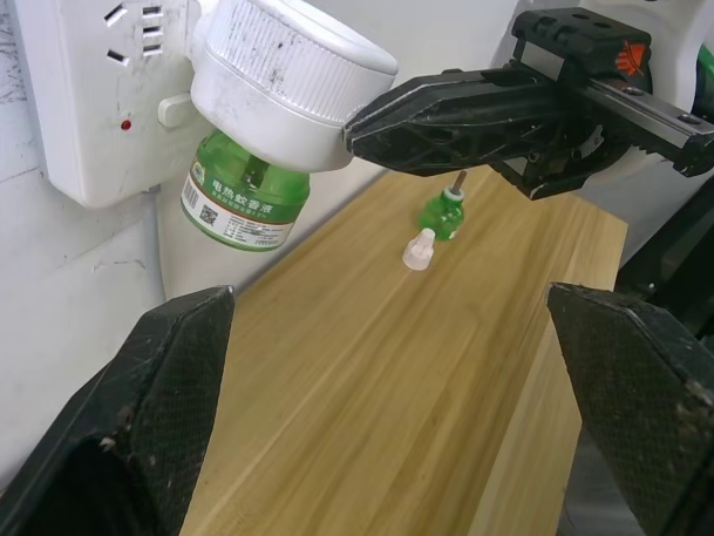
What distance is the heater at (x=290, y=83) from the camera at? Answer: 13.0 centimeters.
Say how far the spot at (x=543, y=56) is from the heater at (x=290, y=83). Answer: 8.5 centimeters.
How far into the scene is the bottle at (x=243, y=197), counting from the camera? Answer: 15.6 centimeters.
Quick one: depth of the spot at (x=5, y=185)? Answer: 17.3 centimeters.
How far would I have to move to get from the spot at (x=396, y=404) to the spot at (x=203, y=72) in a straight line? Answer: 27.2 centimeters.
